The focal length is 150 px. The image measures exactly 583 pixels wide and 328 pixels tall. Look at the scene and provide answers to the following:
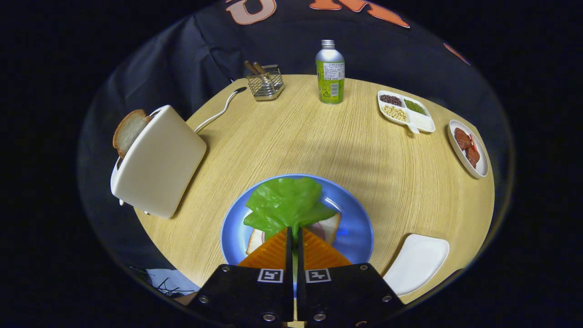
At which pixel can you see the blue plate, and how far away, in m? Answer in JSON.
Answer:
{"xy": [355, 213], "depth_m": 0.173}

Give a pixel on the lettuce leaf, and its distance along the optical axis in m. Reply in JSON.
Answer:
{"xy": [285, 202], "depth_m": 0.167}

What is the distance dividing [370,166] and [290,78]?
1.555 feet

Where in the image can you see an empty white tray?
[416, 262]

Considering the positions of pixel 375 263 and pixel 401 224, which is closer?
pixel 375 263

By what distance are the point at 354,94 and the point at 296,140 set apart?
25.7cm

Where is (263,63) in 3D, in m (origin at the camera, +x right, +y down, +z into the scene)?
(-0.173, -0.674, 0.608)

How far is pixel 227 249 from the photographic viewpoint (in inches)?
6.55

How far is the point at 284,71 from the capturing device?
61.4cm

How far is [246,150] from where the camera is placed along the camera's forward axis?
0.300m

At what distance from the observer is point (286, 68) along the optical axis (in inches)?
23.08

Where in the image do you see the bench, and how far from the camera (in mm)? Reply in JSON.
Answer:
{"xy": [319, 140], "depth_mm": 283}

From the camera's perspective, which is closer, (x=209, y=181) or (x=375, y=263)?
(x=375, y=263)

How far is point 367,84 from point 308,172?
0.430 meters

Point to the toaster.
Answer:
(159, 161)

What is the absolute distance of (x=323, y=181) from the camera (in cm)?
19.6

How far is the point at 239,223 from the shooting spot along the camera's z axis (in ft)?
0.661

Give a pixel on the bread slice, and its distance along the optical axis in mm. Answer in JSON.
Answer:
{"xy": [331, 226], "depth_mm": 171}

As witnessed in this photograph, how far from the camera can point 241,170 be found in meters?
0.273

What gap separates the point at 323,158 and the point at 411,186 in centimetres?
17.0

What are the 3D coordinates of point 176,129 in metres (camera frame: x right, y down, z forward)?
(-0.225, -0.088, 0.206)

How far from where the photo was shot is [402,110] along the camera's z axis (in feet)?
0.899

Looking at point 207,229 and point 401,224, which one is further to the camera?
point 207,229
